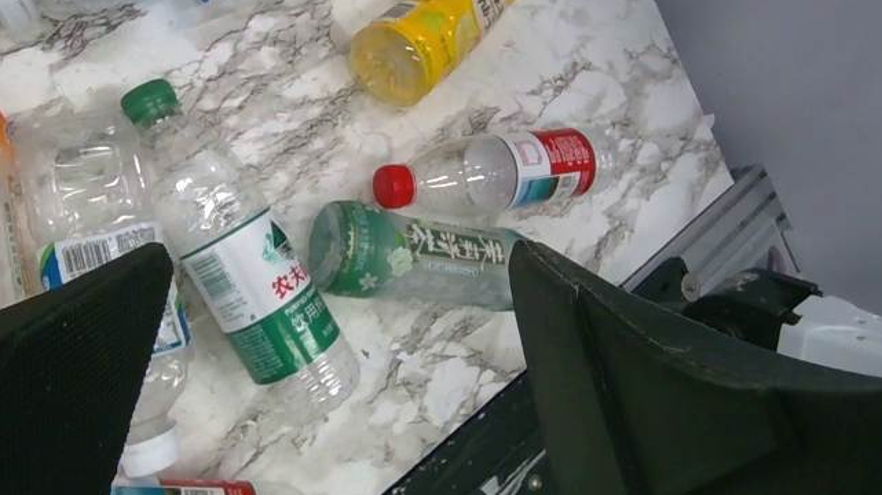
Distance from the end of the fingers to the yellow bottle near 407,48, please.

approximately 11.4 in

